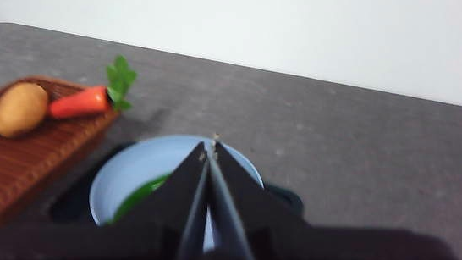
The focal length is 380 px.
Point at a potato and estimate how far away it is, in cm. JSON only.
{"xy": [20, 108], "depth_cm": 52.1}
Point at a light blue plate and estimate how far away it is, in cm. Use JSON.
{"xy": [154, 157], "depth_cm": 50.5}
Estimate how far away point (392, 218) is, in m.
0.451
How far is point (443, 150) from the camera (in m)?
0.570
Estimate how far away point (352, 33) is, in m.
0.703
